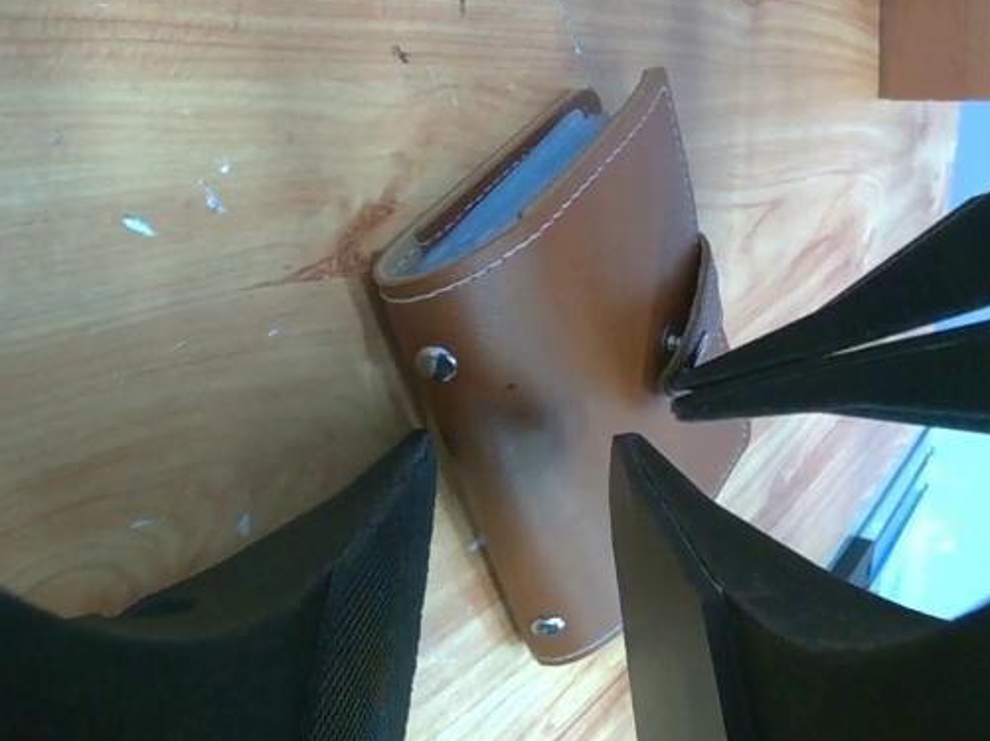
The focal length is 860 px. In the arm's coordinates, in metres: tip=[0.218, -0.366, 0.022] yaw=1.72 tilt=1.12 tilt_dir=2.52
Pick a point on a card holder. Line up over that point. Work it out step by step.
Card holder: at (550, 325)
Spot straight below the gripper: (511, 449)
Offset right in the picture ≈ 0.002 m
Offset up in the picture ≈ 0.023 m
Picture right, in the arm's axes = (cos(yaw), sin(yaw)) = (cos(1.72), sin(1.72)) = (-0.149, 0.989)
Picture up, in the arm's axes = (-sin(yaw), cos(yaw)) = (-0.989, -0.149)
Move = offset right × picture right + offset up × picture up = 0.002 × (-0.149, 0.989) + 0.023 × (-0.989, -0.149) = (-0.023, -0.001) m
New position = tip + move = (0.218, -0.366) + (-0.023, -0.001) = (0.195, -0.367) m
Length of the move = √((-0.023)² + (-0.001)²) = 0.023 m
Lined up to begin with (within 0.02 m)? 0.023 ≥ 0.02, so no
